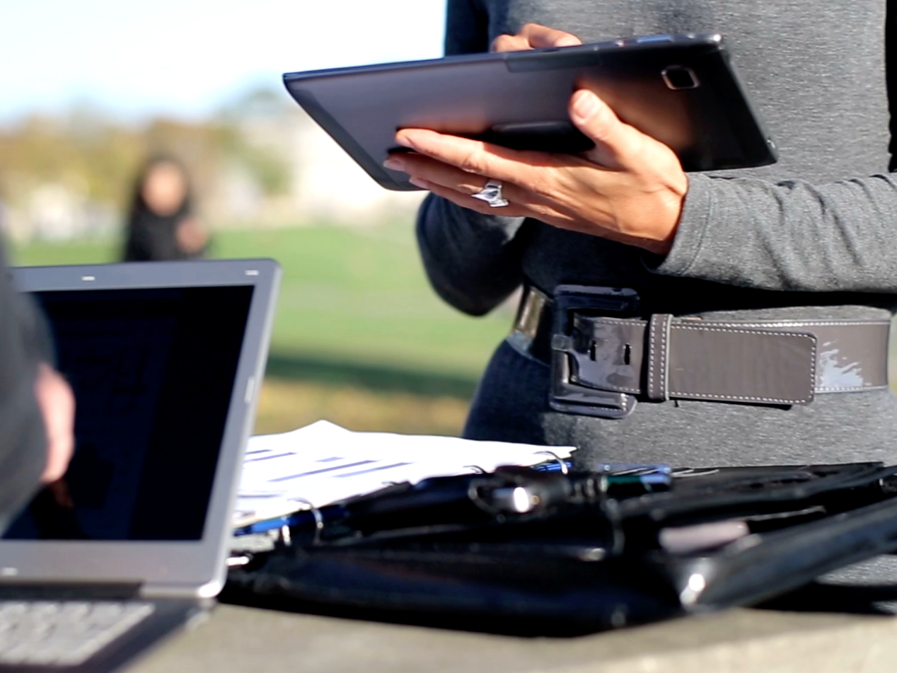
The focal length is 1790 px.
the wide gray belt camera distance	1079 mm
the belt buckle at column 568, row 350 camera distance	1132 mm
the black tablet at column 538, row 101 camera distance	993 mm
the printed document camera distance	1001 mm
